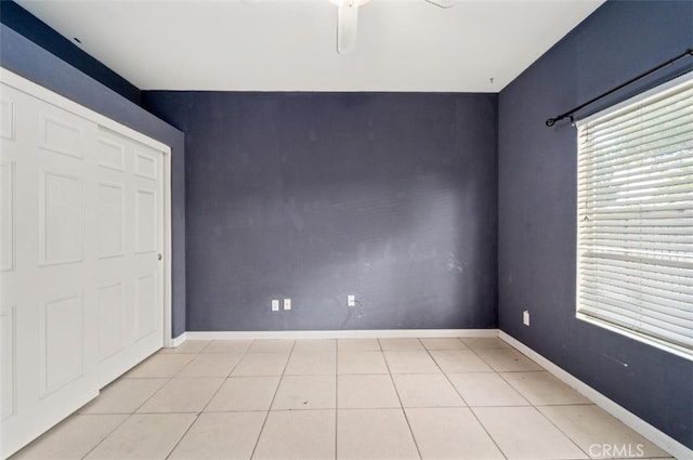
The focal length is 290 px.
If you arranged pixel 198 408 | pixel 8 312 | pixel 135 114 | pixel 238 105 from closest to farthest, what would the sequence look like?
1. pixel 8 312
2. pixel 198 408
3. pixel 135 114
4. pixel 238 105

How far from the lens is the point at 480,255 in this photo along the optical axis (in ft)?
10.3

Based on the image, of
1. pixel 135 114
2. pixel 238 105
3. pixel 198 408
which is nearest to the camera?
pixel 198 408

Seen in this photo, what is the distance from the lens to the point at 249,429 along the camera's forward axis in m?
1.72

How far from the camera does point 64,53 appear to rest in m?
2.19

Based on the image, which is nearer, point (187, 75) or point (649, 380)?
point (649, 380)

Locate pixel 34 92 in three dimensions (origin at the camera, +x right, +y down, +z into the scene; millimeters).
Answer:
(-1742, -767, 1622)

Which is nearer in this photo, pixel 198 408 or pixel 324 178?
pixel 198 408

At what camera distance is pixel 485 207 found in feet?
10.3

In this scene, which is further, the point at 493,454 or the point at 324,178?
the point at 324,178

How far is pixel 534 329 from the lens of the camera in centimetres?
257

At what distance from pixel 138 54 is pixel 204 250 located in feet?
5.99

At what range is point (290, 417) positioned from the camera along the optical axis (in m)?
1.82

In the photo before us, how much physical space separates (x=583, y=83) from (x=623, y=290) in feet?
4.69

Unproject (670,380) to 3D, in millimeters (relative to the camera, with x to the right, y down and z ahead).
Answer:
(1679, 779, 1506)

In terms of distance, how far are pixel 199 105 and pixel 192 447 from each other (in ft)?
9.86

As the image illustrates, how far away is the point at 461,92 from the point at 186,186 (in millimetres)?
3106

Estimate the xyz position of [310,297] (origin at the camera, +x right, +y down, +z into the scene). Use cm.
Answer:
(-39, 72, 311)

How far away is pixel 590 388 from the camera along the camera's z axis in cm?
198

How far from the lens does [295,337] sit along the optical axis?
309cm

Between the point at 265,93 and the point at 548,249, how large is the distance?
3067 millimetres

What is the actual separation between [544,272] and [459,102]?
1918 mm

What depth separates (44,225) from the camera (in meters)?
1.70
